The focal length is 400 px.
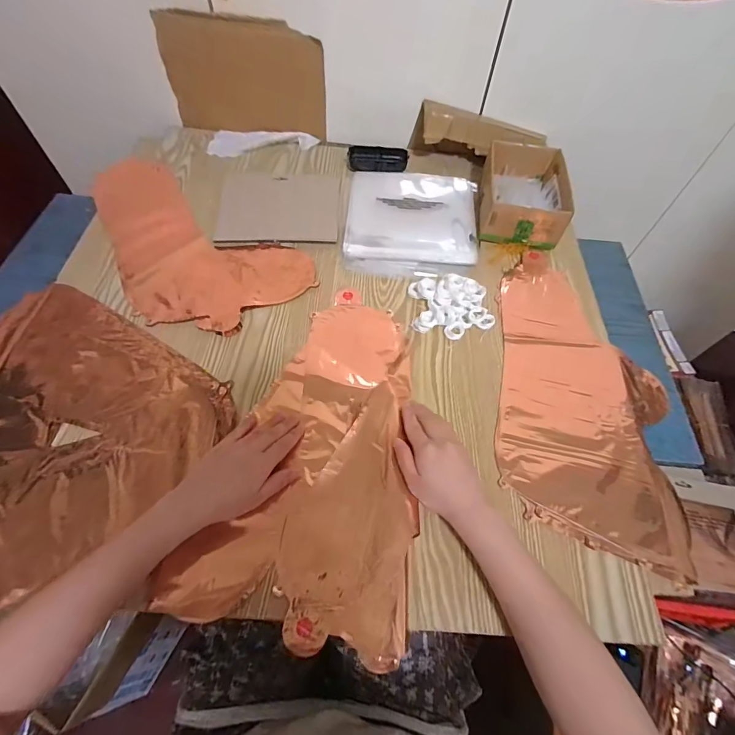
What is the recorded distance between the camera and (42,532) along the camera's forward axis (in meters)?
0.41

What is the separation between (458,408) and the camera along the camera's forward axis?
0.50 meters

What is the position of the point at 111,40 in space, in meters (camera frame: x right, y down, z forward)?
(-0.641, -0.820, 0.992)

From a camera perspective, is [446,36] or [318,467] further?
[446,36]

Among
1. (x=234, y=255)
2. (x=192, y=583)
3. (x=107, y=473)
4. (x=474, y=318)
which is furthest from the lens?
(x=234, y=255)

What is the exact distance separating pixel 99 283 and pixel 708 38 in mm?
1099

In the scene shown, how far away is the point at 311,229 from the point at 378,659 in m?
0.58

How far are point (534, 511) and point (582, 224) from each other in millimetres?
879

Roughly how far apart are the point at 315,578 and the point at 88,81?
125.8cm

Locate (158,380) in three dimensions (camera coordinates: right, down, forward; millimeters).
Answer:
(-264, 16, 500)

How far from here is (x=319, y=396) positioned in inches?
19.65

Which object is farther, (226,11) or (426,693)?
(226,11)

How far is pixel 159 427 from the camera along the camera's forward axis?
46.8cm

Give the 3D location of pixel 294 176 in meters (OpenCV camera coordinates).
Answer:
(-0.135, -0.355, 0.736)

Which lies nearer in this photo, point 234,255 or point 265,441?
point 265,441

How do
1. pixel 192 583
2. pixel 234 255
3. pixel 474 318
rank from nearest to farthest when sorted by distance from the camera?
pixel 192 583, pixel 474 318, pixel 234 255

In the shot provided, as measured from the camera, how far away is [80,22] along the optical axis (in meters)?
0.93

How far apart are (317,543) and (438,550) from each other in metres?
0.13

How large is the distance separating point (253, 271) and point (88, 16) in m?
0.91

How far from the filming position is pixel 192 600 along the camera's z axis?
377mm

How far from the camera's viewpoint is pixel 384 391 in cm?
49.2

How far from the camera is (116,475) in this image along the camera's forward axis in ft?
1.44

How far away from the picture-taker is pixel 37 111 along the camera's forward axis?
2.951 ft
